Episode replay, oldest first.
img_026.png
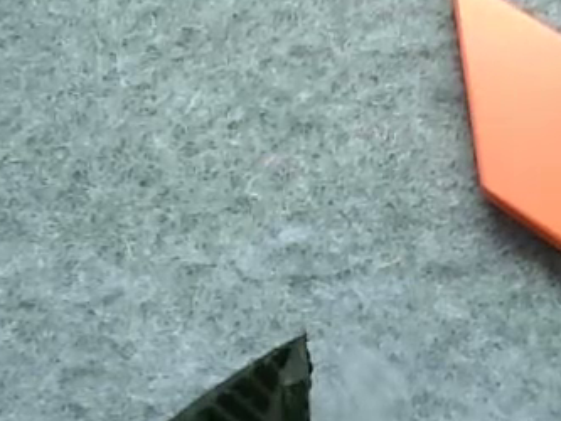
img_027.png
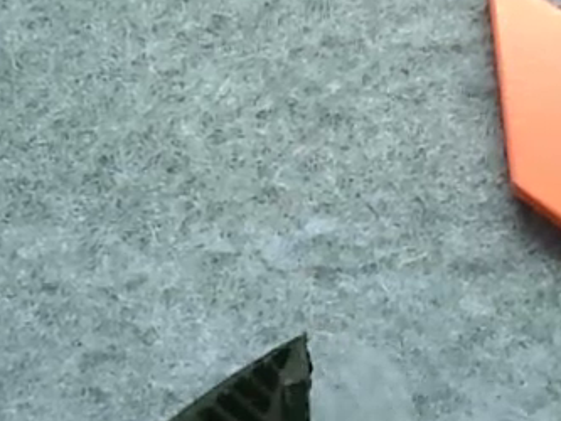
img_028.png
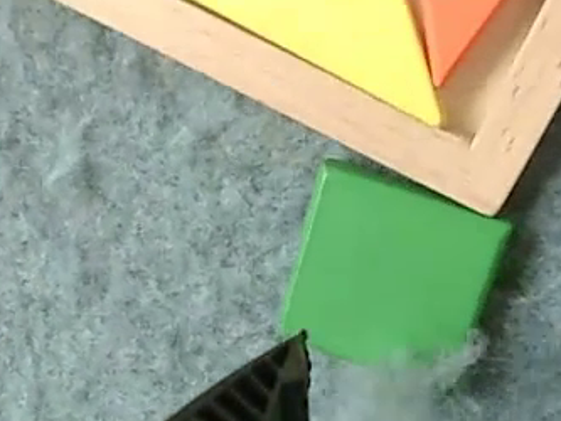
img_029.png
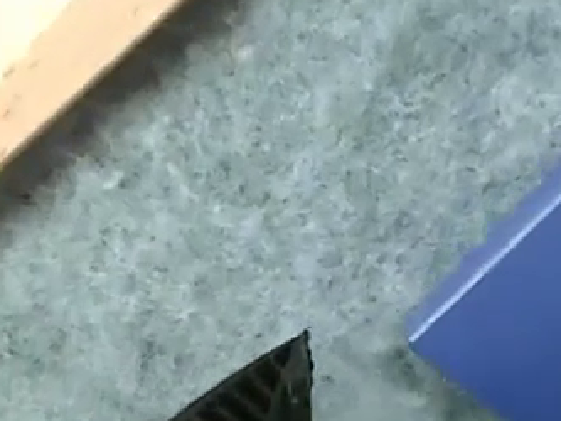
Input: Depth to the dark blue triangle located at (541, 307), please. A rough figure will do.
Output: 11 centimeters
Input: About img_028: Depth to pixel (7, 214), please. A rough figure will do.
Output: 17 centimeters
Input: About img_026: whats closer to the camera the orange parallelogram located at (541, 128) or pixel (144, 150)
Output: The orange parallelogram located at (541, 128)
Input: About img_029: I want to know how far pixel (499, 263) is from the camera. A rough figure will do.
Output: 11 centimeters
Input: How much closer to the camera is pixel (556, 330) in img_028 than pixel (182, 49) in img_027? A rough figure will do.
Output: 5 centimeters
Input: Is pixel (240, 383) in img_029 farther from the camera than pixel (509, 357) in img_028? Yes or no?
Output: No
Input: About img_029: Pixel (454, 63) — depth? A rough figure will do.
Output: 11 centimeters
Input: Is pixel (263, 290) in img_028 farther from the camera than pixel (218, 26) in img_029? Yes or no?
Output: Yes
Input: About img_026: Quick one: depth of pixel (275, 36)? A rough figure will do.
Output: 18 centimeters
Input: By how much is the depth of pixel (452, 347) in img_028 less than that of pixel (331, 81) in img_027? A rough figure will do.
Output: 4 centimeters
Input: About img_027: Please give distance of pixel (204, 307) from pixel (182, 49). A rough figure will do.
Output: 6 centimeters
